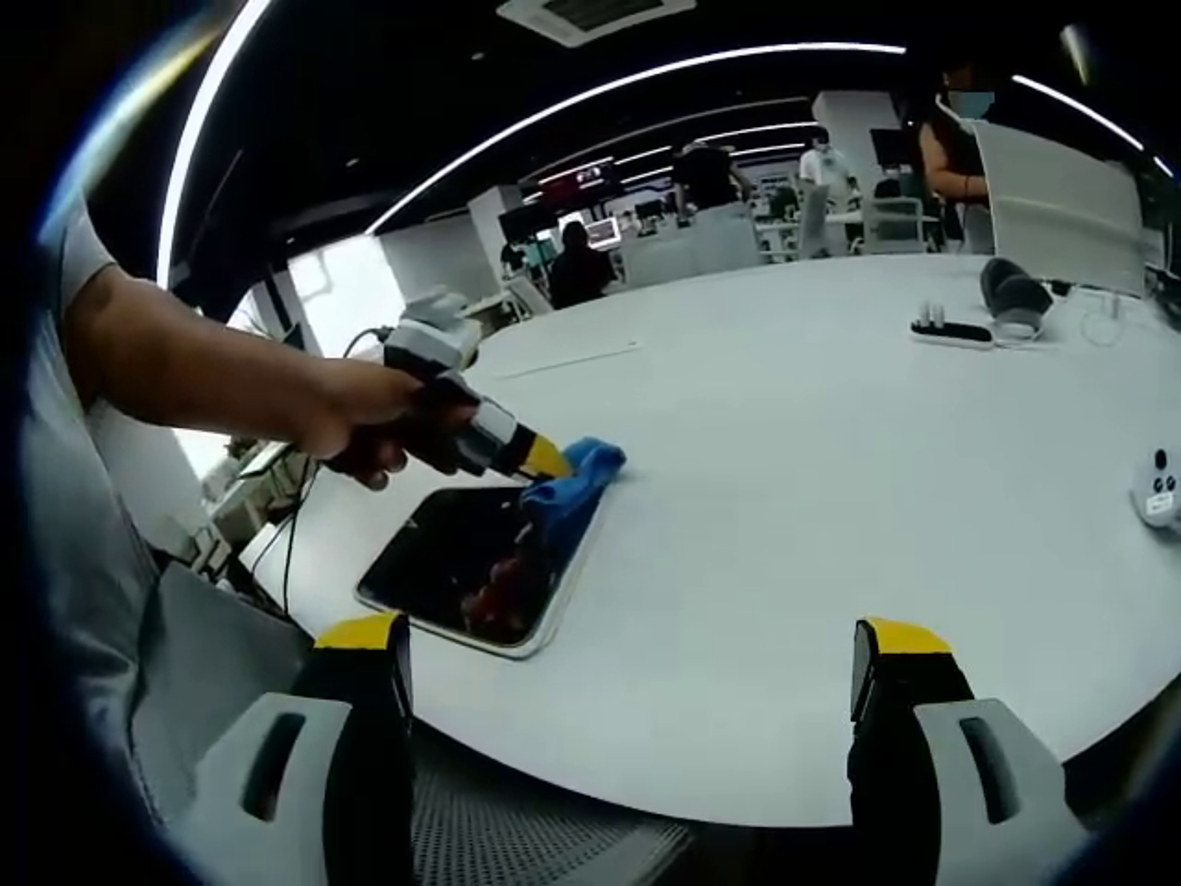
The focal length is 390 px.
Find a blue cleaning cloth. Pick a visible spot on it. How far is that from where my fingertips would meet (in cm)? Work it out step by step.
Where the fingertips would meet: pixel (638, 608), depth ≈ 12.8 cm
Blue cleaning cloth: pixel (563, 502), depth ≈ 29.0 cm
Forward = object depth − fingertip depth = 29.0 − 12.8 = 16.2 cm
Right of the fingertips ≈ -4.3 cm
Down from the fingertips ≈ -1.5 cm
Straight-line distance = √(forward² + right² + down²) = √(16.2² + (-4.3)² + (-1.5)²) = 16.8 cm
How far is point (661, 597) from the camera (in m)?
0.213
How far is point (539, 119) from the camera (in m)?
3.207
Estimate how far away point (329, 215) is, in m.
3.092
